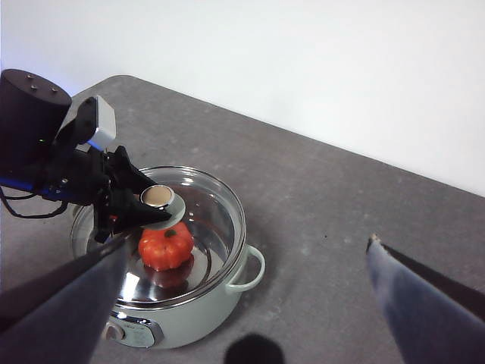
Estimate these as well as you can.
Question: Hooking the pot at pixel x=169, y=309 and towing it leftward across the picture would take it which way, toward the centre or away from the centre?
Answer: Away from the centre

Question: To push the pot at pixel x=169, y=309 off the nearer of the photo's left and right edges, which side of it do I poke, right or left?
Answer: Right

